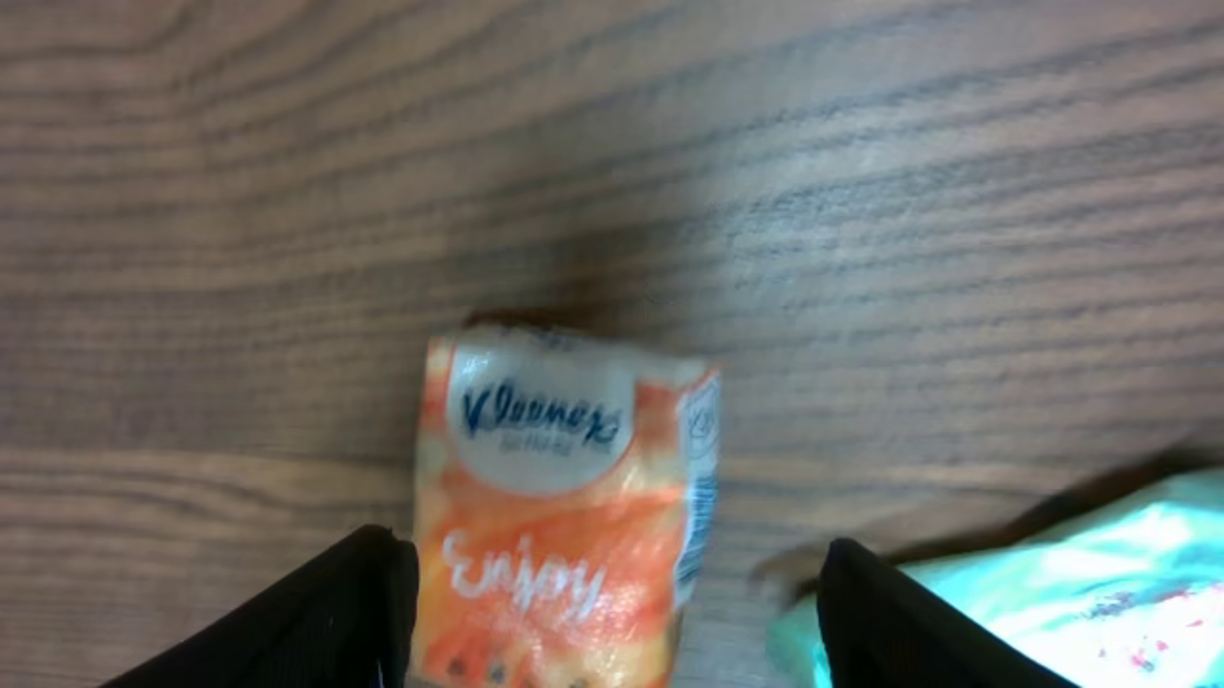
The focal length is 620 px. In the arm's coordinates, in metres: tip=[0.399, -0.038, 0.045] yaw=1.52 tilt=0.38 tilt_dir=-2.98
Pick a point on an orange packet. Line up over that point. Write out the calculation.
Orange packet: at (567, 446)
Going straight down, the gripper lands at: (619, 516)
Offset right in the picture ~ -0.010 m
Offset up in the picture ~ 0.014 m
Picture right, in the arm's axes = (cos(yaw), sin(yaw)) = (cos(1.52), sin(1.52)) = (0.051, 0.999)
Picture up, in the arm's axes = (-sin(yaw), cos(yaw)) = (-0.999, 0.051)
Move = offset right * picture right + offset up * picture up = -0.010 * (0.051, 0.999) + 0.014 * (-0.999, 0.051) = (-0.014, -0.009) m
New position = tip + move = (0.399, -0.038) + (-0.014, -0.009) = (0.385, -0.047) m
Distance to move = sqrt((-0.014)**2 + (-0.009)**2) = 0.017 m
Lined up before the move (within 0.02 m)? 0.017 < 0.02, so yes
